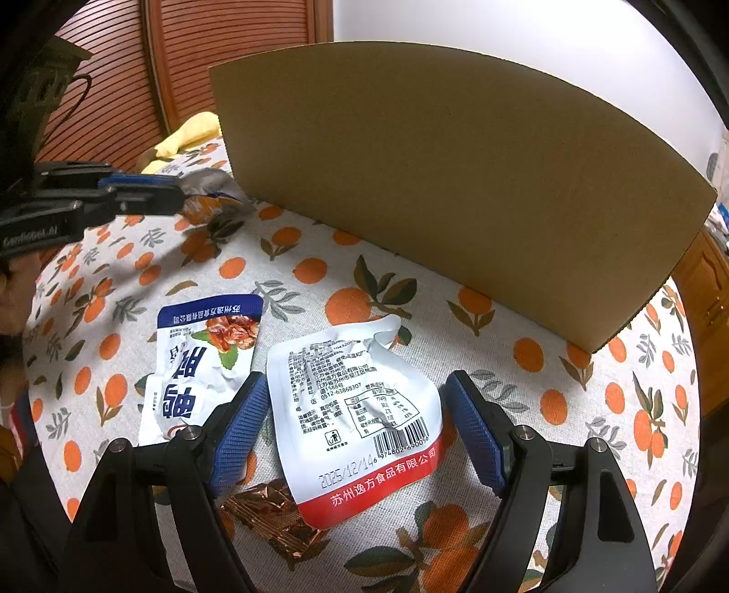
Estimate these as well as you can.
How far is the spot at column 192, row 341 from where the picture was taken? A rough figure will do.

Its depth is about 114 millimeters.

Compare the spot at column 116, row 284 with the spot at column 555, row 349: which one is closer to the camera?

The spot at column 555, row 349 sits closer.

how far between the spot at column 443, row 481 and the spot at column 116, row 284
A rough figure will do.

I get 247 millimeters.

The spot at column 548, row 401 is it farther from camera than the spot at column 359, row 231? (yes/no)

no

